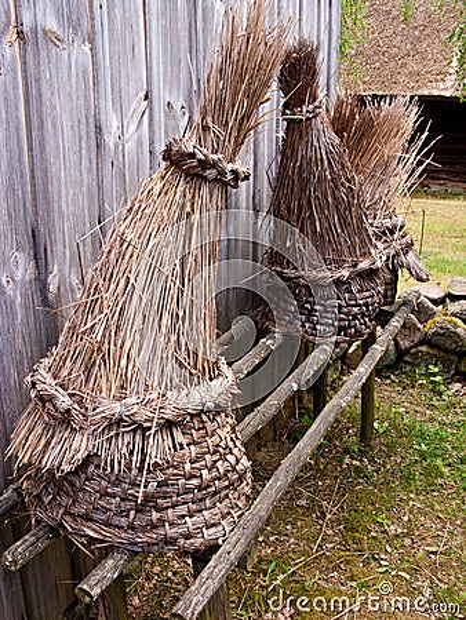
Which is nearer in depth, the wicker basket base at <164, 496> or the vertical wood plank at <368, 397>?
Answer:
the wicker basket base
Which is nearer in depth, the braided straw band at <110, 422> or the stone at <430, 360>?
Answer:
the braided straw band
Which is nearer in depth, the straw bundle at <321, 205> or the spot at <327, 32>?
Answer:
the straw bundle at <321, 205>
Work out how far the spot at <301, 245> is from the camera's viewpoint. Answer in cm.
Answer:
~282 cm
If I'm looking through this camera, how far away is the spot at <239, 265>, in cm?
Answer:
~301 cm
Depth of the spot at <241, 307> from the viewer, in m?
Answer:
~3.10 m
